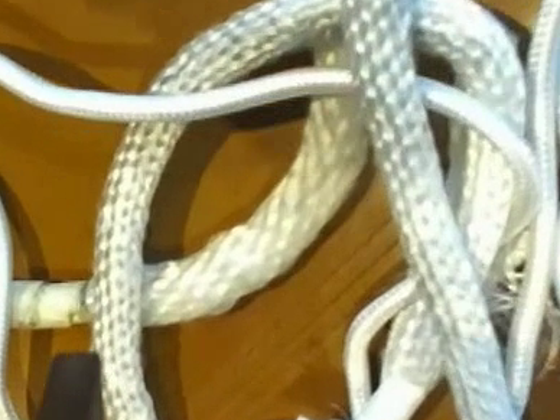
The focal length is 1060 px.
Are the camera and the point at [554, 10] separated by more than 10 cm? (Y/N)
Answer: Y.
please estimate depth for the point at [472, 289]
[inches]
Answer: That's 10.9 in.
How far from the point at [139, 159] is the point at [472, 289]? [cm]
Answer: 9.6 cm or so.
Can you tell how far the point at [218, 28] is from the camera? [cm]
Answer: 27.8 cm or so.
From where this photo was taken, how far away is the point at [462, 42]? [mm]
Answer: 271 mm, roughly.
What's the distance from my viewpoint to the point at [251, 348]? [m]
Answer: The camera is 0.313 m from the point at [251, 348].
